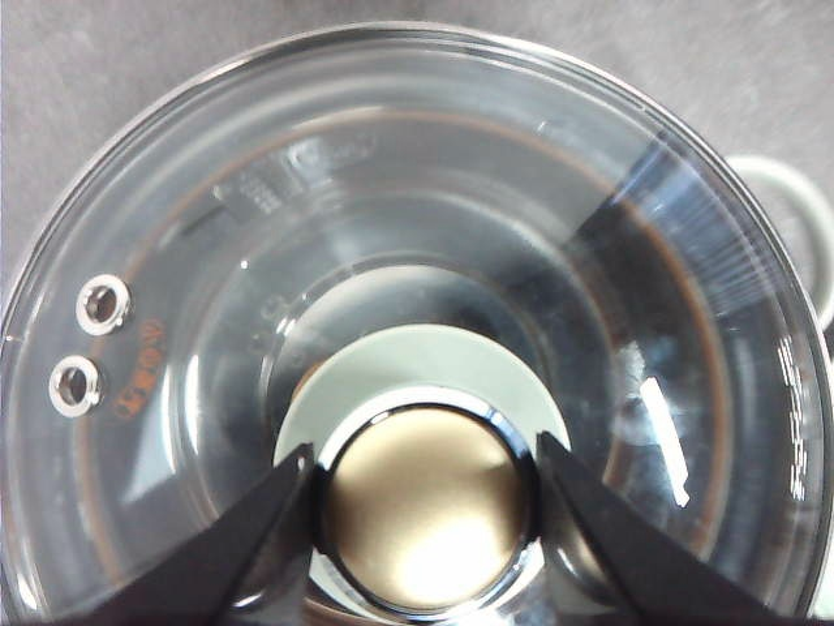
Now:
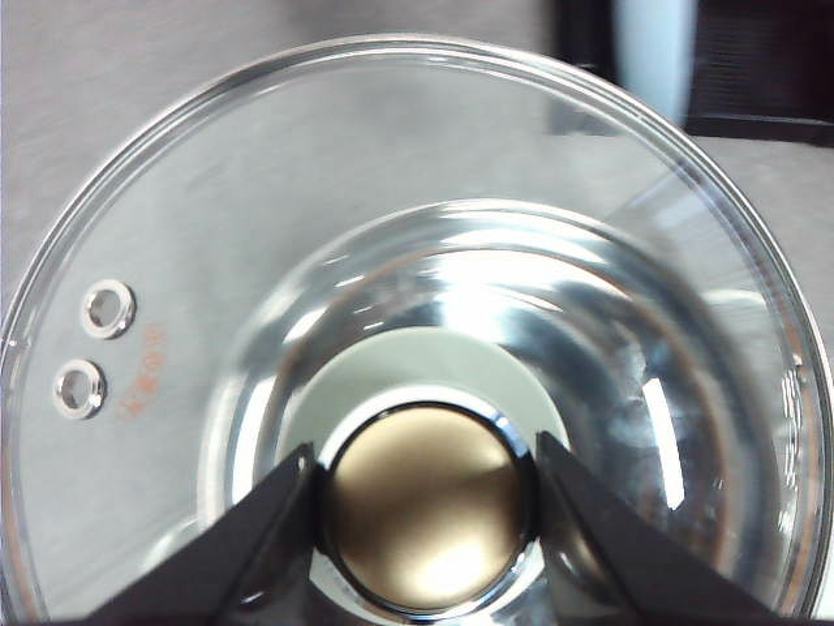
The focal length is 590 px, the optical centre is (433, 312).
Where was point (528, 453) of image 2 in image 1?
on the gripper
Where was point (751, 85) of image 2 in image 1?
out of view
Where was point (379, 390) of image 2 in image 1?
moved
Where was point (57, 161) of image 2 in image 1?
out of view
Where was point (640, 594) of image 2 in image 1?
on the gripper
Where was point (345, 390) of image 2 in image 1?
moved
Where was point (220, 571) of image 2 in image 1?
on the gripper
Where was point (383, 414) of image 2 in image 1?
moved
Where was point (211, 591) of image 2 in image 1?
on the gripper
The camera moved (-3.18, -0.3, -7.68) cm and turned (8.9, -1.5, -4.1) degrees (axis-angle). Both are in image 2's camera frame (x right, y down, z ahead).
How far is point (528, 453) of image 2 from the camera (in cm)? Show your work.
Same point in image 1: it moves with the camera, so can't triangulate
Estimated depth ≈ 10.0 cm
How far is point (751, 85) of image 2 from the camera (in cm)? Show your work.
Same point in image 1: out of view, so can't triangulate
Estimated depth ≈ 41.9 cm
